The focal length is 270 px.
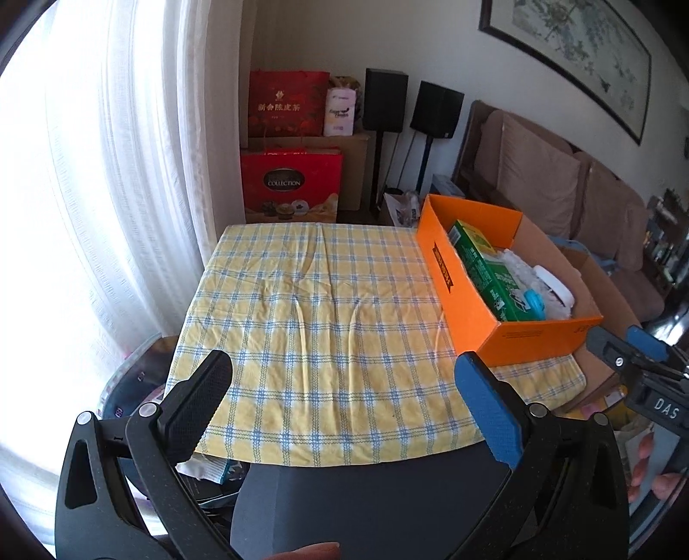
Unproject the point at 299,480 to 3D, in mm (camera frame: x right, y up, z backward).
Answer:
(-43, -201, -206)

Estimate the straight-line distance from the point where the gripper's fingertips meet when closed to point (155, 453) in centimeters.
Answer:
10.0

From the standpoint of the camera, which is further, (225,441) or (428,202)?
(428,202)

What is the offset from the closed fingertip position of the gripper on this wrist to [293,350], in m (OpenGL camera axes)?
(-0.057, -0.051, -0.173)

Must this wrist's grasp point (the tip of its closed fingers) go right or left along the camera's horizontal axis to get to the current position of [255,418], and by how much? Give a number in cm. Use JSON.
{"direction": "left", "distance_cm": 8.9}

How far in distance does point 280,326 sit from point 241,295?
3.25 inches

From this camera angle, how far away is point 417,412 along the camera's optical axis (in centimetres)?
25.4

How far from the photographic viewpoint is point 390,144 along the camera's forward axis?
3.529 ft

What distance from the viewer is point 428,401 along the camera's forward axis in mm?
264

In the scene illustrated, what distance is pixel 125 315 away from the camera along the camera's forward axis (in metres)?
0.388

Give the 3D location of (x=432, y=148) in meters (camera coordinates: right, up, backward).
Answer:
(0.436, 0.620, -1.120)

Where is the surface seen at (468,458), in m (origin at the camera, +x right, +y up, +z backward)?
(0.144, -0.206, -0.225)

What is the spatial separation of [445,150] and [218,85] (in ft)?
3.492

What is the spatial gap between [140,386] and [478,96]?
5.297 feet

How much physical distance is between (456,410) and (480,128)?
1234 mm

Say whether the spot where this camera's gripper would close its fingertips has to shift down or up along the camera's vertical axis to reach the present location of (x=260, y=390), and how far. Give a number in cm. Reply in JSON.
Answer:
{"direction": "down", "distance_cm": 8.7}

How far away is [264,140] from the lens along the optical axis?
2.264 feet

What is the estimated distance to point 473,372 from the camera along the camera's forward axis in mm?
86

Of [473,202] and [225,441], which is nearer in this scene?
[225,441]

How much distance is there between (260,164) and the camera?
0.665 metres

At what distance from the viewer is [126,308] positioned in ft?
1.265

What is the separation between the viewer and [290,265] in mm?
415

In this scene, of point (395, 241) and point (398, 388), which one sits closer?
point (398, 388)

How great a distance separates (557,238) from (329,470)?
1.111 meters

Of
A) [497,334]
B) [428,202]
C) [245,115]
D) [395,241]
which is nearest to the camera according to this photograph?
[497,334]

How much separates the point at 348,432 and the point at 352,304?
178 mm

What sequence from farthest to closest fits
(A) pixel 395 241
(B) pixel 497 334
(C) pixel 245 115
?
1. (C) pixel 245 115
2. (A) pixel 395 241
3. (B) pixel 497 334
